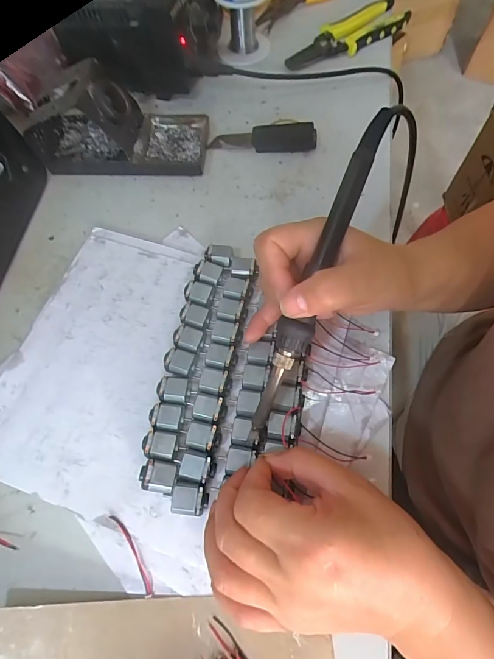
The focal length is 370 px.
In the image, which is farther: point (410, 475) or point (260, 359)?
point (410, 475)

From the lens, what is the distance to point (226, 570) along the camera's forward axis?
0.192 metres

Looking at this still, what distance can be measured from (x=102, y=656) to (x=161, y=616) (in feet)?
0.122

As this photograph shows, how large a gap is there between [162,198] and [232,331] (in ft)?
0.550

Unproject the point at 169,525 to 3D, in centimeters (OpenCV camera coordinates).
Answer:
(-5.1, 12.9, 24.4)

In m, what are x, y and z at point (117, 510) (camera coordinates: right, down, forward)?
(-0.086, 0.121, 0.249)

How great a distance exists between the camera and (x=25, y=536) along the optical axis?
0.249 m

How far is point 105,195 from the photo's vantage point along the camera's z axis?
1.201 feet

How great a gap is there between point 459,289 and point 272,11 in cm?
40.9

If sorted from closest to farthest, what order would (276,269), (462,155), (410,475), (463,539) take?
(276,269) < (463,539) < (410,475) < (462,155)

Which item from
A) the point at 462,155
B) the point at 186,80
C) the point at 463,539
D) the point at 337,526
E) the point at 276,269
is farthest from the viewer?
the point at 462,155

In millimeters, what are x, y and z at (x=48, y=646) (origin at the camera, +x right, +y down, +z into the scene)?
(-114, 183, 215)

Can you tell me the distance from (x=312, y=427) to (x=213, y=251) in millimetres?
164

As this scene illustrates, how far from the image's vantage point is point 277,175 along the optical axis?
1.191 ft

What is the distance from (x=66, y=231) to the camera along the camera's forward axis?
1.163 ft

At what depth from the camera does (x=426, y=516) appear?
327mm

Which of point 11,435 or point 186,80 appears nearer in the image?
point 11,435

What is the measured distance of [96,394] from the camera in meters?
0.283

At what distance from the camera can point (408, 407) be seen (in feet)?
1.331

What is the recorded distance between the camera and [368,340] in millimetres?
290

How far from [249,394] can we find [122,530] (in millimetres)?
120

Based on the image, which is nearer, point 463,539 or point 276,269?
point 276,269

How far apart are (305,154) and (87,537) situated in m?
0.375
